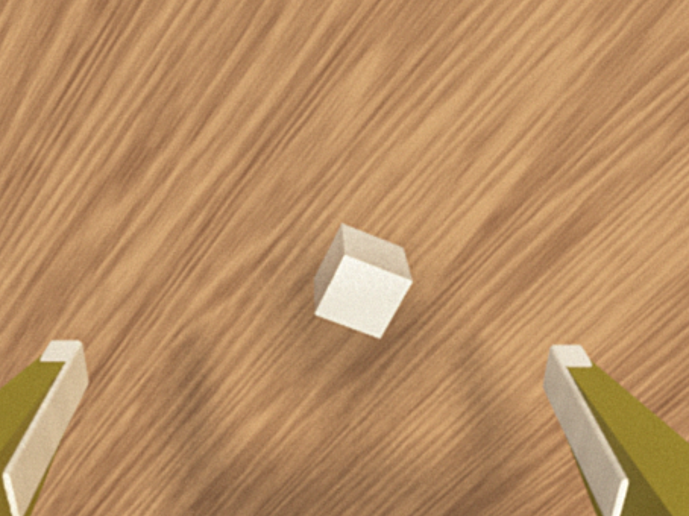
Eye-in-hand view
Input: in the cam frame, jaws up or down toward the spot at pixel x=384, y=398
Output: Judging by the wrist camera, the tool tip reaches alignment with the spot at pixel x=384, y=398 by moving down.
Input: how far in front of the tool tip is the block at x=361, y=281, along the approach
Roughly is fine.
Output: In the gripper's forward direction, the gap from the tips to the block at x=361, y=281 measures 9 centimetres.
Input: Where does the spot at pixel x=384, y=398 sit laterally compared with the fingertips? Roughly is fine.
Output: Laterally, the spot at pixel x=384, y=398 lies away from the gripper tips by 3 centimetres to the right.
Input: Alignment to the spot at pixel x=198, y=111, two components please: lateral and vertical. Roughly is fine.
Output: In its own frame, the gripper should go toward the spot at pixel x=198, y=111 by 4 centimetres to the left and 3 centimetres up.
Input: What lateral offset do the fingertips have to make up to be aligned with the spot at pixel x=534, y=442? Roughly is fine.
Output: Measured sideways from the fingers, the position of the spot at pixel x=534, y=442 is 10 centimetres to the right.
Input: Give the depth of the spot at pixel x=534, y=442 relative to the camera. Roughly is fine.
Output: The spot at pixel x=534, y=442 lies at roughly 30 centimetres from the camera.
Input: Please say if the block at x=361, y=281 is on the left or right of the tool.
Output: Measured against the claw, the block at x=361, y=281 lies right.
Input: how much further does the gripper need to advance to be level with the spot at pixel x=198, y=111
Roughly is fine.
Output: The approach depth from the fingertips to the spot at pixel x=198, y=111 is about 11 centimetres.
